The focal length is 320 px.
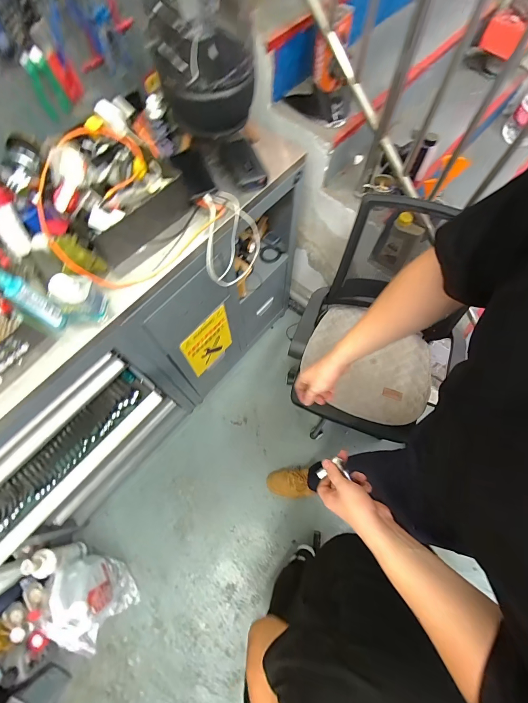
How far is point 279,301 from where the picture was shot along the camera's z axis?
5.411 feet

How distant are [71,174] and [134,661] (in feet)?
5.26

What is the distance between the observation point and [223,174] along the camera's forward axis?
844mm

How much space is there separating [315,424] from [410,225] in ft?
3.13

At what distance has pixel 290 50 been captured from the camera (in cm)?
99.6

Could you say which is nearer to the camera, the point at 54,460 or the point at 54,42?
the point at 54,42

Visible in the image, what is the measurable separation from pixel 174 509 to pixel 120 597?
1.178ft

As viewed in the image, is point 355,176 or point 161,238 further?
point 355,176

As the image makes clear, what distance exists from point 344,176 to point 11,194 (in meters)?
1.04

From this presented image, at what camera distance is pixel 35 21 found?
643mm

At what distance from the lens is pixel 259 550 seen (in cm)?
128.6

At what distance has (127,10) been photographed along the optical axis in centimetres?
75.0

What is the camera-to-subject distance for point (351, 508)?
46.7 cm

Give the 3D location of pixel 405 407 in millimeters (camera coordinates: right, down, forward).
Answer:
(505, 201, 1104)

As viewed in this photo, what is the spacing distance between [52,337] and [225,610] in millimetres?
1218

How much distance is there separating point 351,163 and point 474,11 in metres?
0.84

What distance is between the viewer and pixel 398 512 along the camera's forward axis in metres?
0.60

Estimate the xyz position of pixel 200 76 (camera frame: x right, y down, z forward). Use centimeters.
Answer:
(-13.6, -59.5, 71.0)

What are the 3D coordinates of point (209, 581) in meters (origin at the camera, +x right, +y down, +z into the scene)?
(-0.220, 0.936, 1.249)

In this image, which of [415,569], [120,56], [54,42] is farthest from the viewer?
[120,56]

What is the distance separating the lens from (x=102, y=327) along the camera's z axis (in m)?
0.70

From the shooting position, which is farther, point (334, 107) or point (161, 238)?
point (334, 107)

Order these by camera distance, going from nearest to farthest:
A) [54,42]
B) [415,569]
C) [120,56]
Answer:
[415,569]
[54,42]
[120,56]
